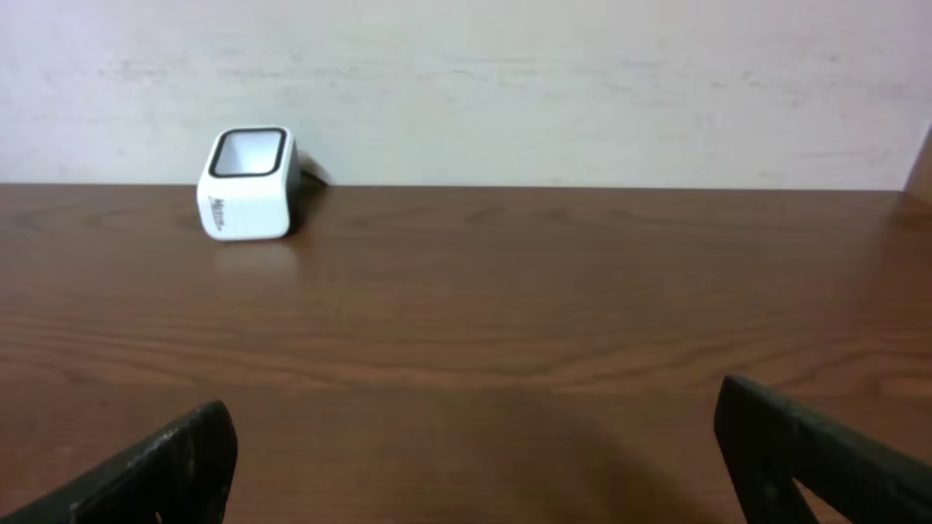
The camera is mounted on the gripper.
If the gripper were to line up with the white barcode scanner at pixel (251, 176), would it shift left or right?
left
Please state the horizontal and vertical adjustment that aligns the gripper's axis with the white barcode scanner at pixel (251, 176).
211 mm to the left; 47 mm down
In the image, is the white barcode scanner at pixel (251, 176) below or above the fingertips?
above
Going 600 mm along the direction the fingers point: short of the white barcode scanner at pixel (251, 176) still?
no
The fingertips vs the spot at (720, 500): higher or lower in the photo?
higher
